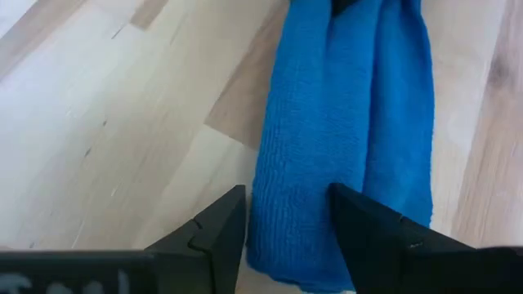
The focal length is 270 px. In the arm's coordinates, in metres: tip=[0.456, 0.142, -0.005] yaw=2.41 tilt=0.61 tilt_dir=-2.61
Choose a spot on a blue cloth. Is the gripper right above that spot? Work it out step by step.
Blue cloth: at (343, 140)
Spot straight below the gripper: (289, 193)
Error right in the image: about 0.022 m
Error up in the image: about 0.022 m
Image right, in the arm's axes = (cos(yaw), sin(yaw)) = (cos(2.41), sin(2.41)) = (-0.744, 0.668)
Image up, in the arm's axes = (-sin(yaw), cos(yaw)) = (-0.668, -0.744)
Move = error right * image right + error up * image up = 0.022 * (-0.744, 0.668) + 0.022 * (-0.668, -0.744) = (-0.031, -0.002) m
New position = tip + move = (0.456, 0.142) + (-0.031, -0.002) = (0.425, 0.140) m
Distance to move = sqrt((-0.031)^2 + (-0.002)^2) = 0.031 m
Lined up (within 0.02 m)? 0.031 >= 0.02, so no
